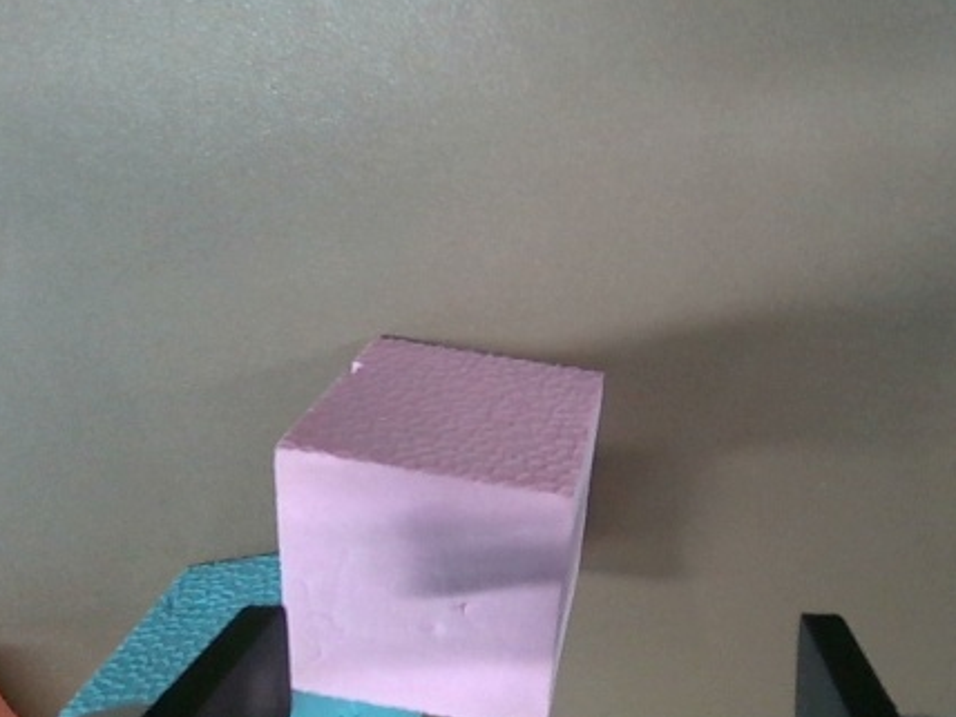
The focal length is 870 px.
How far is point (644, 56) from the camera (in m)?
0.192
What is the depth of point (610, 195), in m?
0.204
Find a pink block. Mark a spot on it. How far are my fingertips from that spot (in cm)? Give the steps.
Where the fingertips would meet: at (544, 658), depth ≈ 16.4 cm
Pink block: at (429, 479), depth ≈ 16.8 cm
Ahead = object depth − fingertip depth = 16.8 − 16.4 = 0.4 cm
Right of the fingertips ≈ -2.3 cm
Down from the fingertips ≈ -3.4 cm
Distance = √(ahead² + right² + down²) = √(0.4² + (-2.3)² + (-3.4)²) = 4.1 cm
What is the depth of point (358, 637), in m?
0.184
